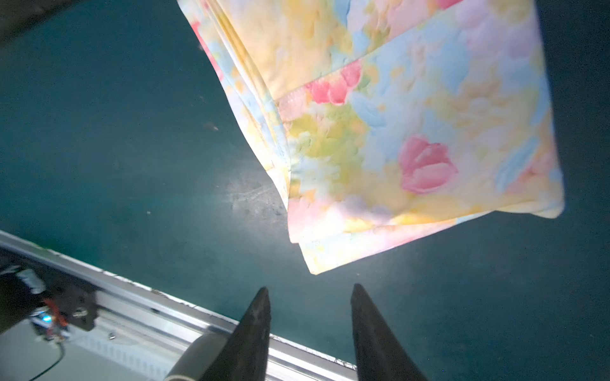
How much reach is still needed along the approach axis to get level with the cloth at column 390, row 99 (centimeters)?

~8.1 centimeters.

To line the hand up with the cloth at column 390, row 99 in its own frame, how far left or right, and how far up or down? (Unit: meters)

0.049 meters to the right; 0.072 meters up.

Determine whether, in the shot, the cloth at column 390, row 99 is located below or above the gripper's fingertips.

Above.

